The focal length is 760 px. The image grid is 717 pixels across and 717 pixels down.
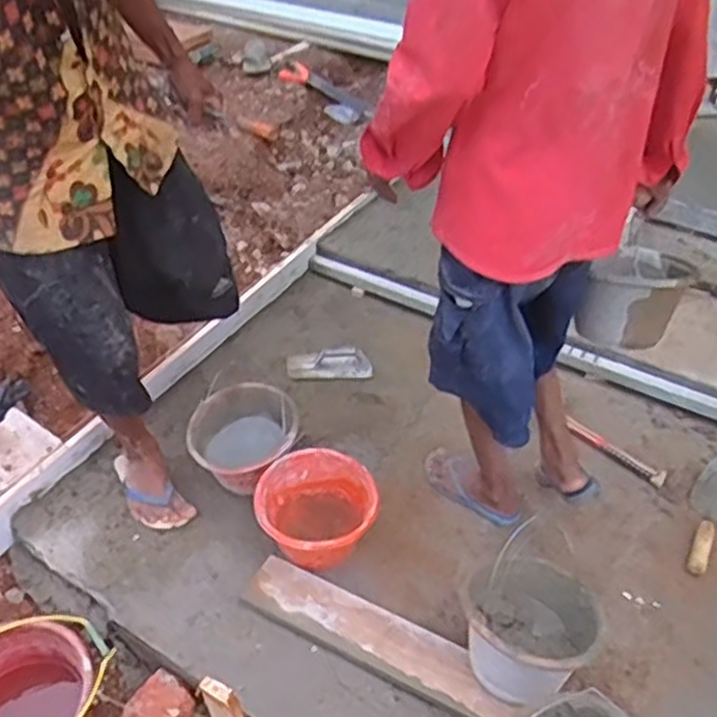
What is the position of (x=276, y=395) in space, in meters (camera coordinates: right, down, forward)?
(-0.193, 0.086, 1.775)

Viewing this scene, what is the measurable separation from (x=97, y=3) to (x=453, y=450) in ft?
3.826

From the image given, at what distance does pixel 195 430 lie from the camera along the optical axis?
173.6cm

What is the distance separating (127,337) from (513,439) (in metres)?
0.723

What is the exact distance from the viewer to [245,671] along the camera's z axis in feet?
4.629

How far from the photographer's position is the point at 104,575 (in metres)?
1.577

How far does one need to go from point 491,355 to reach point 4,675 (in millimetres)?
1106

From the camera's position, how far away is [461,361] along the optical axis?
4.305 ft

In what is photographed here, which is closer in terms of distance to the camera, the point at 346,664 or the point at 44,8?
the point at 44,8

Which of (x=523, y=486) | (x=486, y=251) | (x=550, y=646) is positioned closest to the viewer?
(x=486, y=251)

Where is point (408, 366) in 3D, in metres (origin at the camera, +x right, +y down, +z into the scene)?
(0.136, 0.021, 2.042)

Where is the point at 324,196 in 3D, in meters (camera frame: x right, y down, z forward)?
(-0.128, -0.615, 2.868)

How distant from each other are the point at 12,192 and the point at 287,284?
1.138 m

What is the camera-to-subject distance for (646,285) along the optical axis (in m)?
1.393

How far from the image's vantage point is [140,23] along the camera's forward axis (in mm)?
1299

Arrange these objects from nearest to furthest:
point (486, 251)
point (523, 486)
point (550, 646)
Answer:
1. point (486, 251)
2. point (550, 646)
3. point (523, 486)

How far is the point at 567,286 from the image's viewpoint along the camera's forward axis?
4.669ft

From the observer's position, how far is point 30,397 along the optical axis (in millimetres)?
1988

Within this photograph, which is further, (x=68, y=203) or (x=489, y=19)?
(x=68, y=203)

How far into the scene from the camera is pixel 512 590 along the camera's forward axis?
1.450 metres

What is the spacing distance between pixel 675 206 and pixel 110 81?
1.879 m

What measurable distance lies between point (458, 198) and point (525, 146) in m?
0.125

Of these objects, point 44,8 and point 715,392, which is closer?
point 44,8
